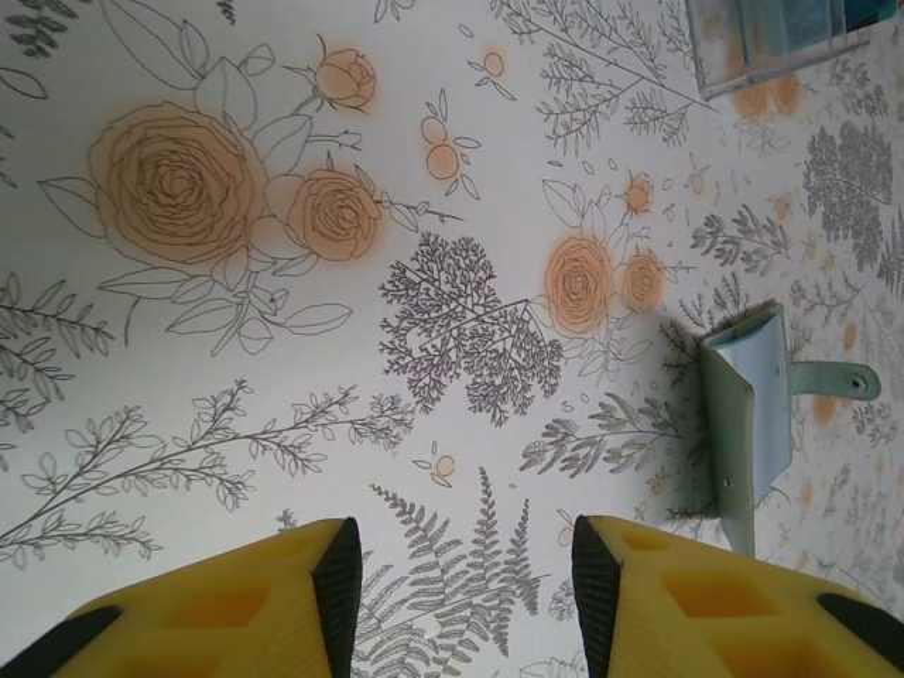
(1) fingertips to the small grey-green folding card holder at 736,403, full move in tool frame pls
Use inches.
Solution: right: 4.6, then down: 2.1, then forward: 5.1
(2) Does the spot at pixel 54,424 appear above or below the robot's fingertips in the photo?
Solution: above
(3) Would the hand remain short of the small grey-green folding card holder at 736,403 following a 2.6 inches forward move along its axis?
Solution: yes
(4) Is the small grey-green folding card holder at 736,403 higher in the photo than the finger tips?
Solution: yes
